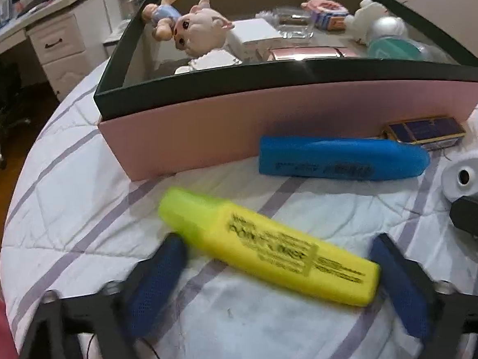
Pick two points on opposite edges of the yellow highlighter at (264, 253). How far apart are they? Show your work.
Physical size ≈ 2.5 cm
Opposite edges: (255, 277), (278, 222)
Size in pixels = √((278 − 255)² + (277 − 222)²) = 60 px
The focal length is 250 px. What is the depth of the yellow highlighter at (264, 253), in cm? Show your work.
Depth = focal length × physical size / size in pixels = 250 × 2.5 / 60 = 10.4 cm
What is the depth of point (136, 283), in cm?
6.9
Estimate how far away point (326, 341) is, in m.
0.085
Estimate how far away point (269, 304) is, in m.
0.094
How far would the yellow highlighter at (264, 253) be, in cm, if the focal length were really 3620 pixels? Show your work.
Depth = focal length × physical size / size in pixels = 3620 × 2.5 / 60 = 150.8 cm
